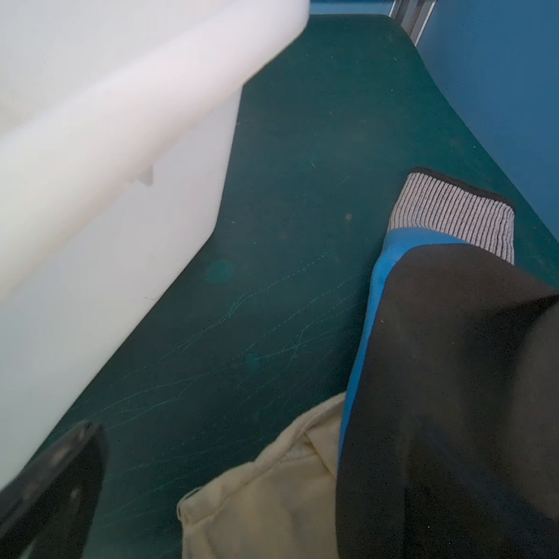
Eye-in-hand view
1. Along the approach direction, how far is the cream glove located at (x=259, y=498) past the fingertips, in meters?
0.014 m
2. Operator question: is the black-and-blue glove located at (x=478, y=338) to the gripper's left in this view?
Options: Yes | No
No
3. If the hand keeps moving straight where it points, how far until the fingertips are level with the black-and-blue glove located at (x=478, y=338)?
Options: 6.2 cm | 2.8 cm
6.2 cm
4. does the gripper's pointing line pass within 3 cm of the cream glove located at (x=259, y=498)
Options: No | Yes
No
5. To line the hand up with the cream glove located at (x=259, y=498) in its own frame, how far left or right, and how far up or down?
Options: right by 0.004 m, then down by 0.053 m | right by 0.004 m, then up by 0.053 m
right by 0.004 m, then down by 0.053 m
